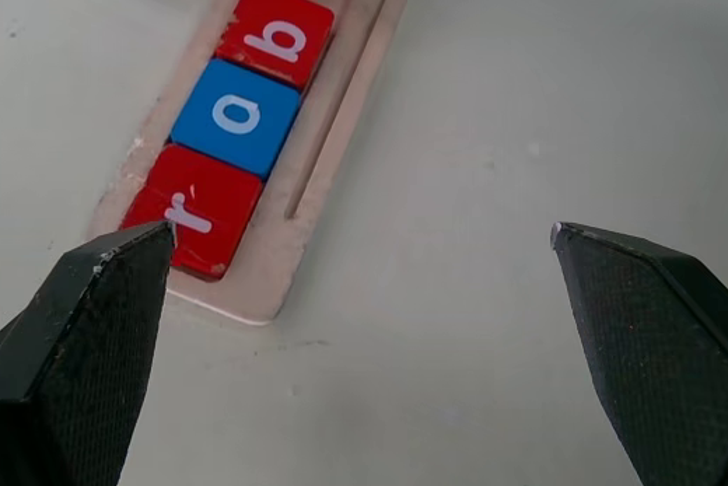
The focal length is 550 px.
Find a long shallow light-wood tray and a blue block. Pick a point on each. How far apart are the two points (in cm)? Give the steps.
Long shallow light-wood tray: pixel (366, 2), depth ≈ 19.5 cm
Blue block: pixel (235, 118), depth ≈ 16.5 cm
Gap in the image plane ≈ 6.2 cm
Depth gap = 19.5 − 16.5 = 3.0 cm
Straight-line distance = √(gap in the image plane² + depth gap²) = √(6.2² + 3.0²) = 6.9 cm
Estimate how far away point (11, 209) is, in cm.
15.8
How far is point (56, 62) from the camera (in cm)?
17.5
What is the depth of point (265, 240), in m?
0.159
